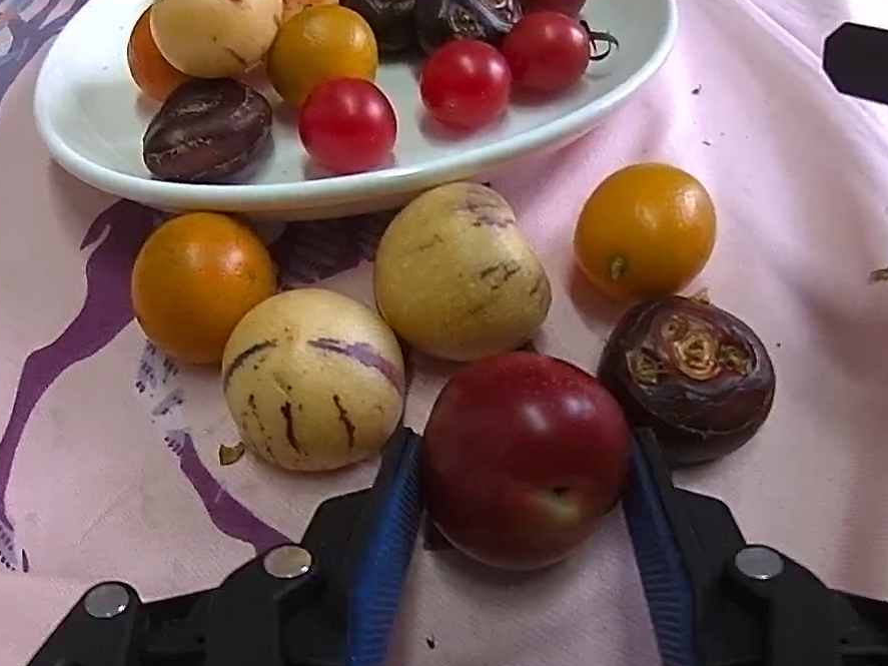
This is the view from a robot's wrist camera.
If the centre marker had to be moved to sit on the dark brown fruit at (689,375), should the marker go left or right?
right
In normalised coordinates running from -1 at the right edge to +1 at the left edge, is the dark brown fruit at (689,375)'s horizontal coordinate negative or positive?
negative
